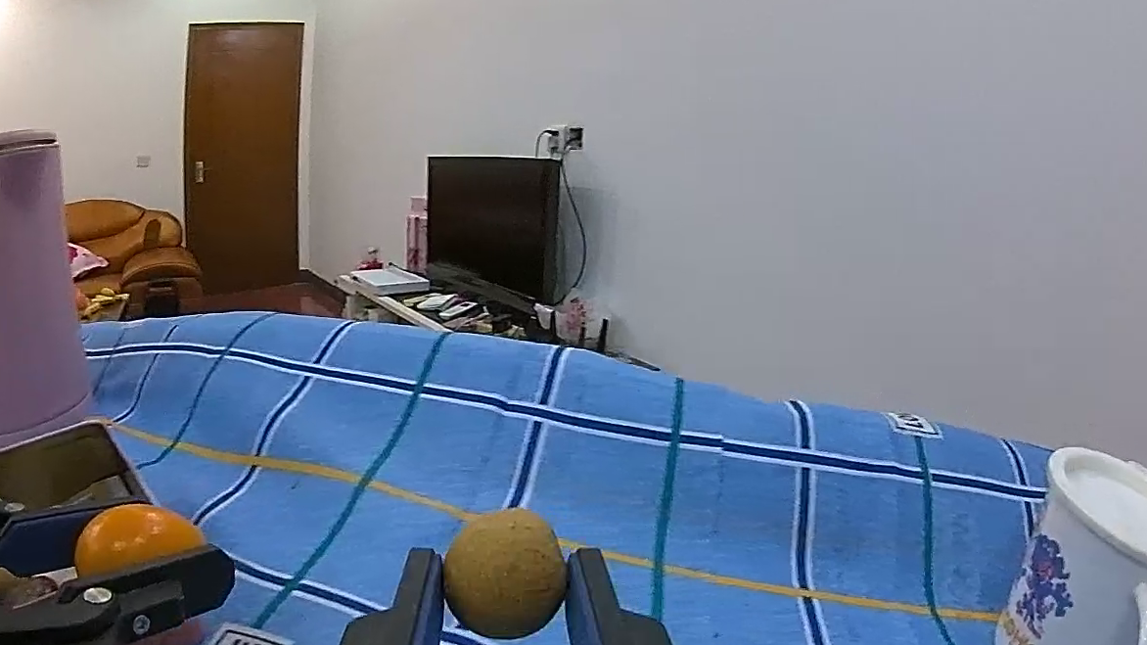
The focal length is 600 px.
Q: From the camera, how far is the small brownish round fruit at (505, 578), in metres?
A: 0.11
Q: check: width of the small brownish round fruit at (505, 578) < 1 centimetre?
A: no
